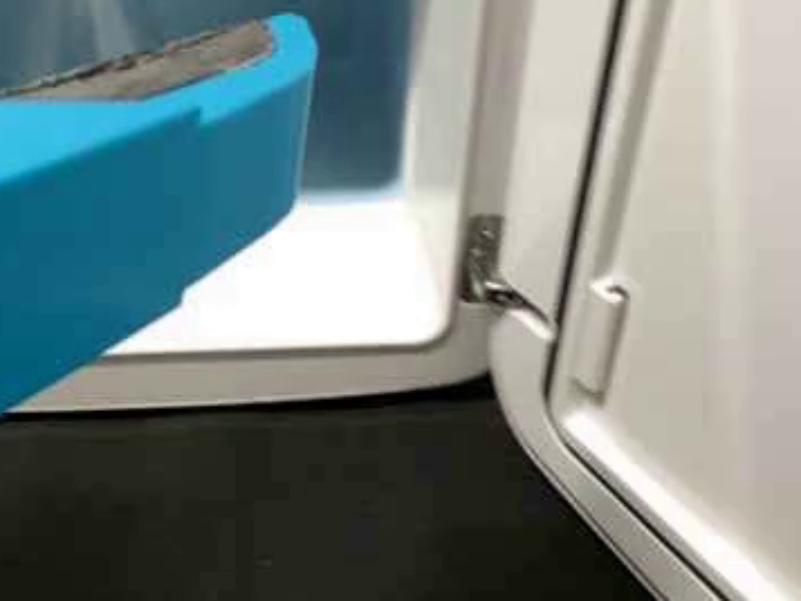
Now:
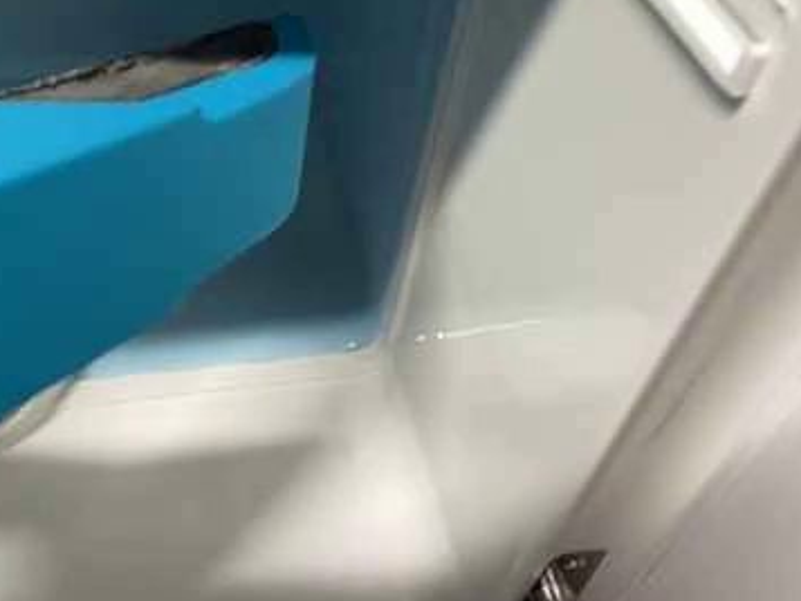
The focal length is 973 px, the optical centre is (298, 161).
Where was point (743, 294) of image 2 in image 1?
out of view
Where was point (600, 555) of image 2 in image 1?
[499, 219]
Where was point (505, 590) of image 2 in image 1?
[448, 262]
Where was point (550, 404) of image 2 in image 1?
[455, 110]
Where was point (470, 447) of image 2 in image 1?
[434, 198]
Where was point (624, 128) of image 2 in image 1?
out of view
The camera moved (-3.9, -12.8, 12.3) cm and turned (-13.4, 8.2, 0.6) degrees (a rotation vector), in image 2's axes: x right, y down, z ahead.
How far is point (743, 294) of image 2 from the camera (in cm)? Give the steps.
Same point in image 1: out of view, so can't triangulate
Depth by eye ≈ 12.7 cm
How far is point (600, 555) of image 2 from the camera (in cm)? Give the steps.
Same point in image 1: (499, 219)
Lens distortion: small
Corrected for the turn = (499, 219) rotated by (13.4, -8.2, -0.6) degrees = (358, -11)
Disparity in y = -11 - 555 = -566 px
Pixels from centre = -11 - 161 = -172 px
Depth = (focal length * move down - pixels from centre * move ahead) / disparity = (973 * (-12.8) - (-172) * 12.3) / (-566) = (-12454.4 - (-2115.6)) / (-566) = -10338.8 / (-566) = 18.3 cm
